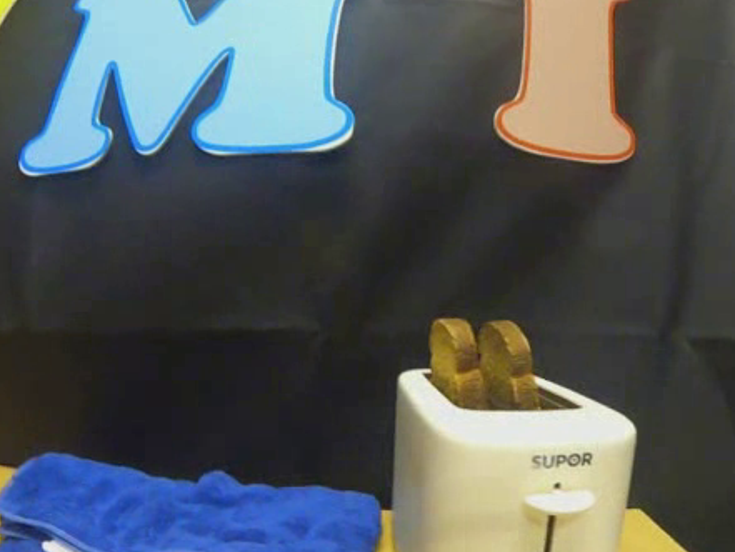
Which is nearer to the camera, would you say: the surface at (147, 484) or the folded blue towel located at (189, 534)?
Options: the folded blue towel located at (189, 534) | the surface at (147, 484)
the folded blue towel located at (189, 534)

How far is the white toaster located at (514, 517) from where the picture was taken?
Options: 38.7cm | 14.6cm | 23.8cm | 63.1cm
23.8cm

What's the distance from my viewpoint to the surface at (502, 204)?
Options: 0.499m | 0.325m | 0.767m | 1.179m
0.499m

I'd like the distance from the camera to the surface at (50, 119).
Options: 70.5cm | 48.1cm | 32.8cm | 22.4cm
48.1cm

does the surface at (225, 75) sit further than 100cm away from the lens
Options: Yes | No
No

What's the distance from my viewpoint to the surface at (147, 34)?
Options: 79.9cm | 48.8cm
48.8cm

